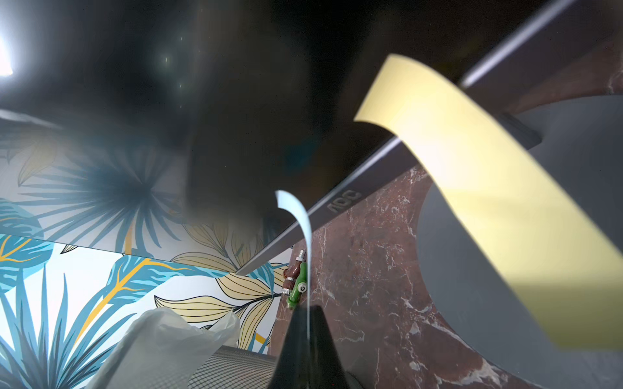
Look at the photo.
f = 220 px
The strip seen at (299,215) has a depth from the camera of 12.8 cm.
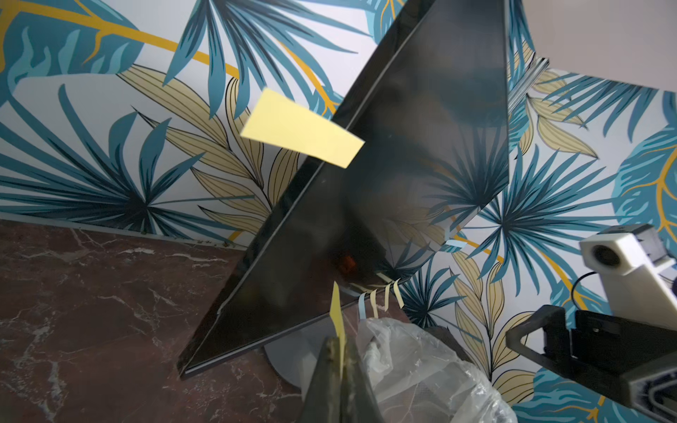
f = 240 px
The monitor seen at (421,147) has a depth from the camera of 18.9 cm.
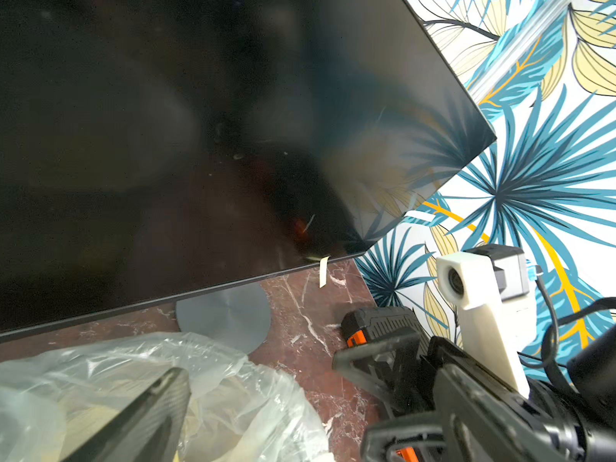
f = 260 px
The point at (563,354) has a depth from the camera of 55.4 cm.
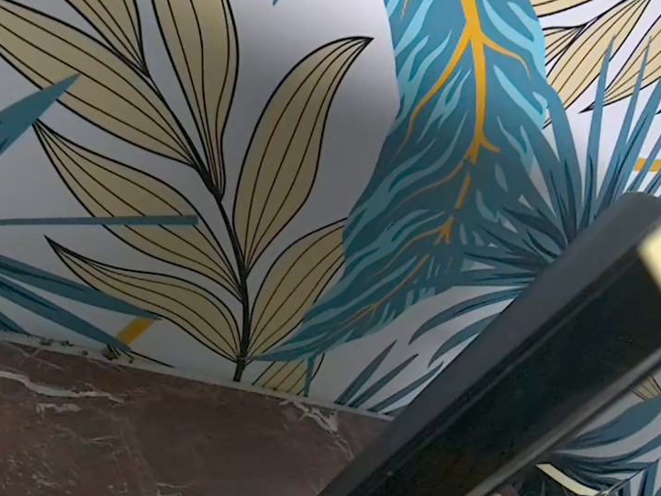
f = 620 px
The point at (48,136) has a depth from the camera of 46.1 cm.
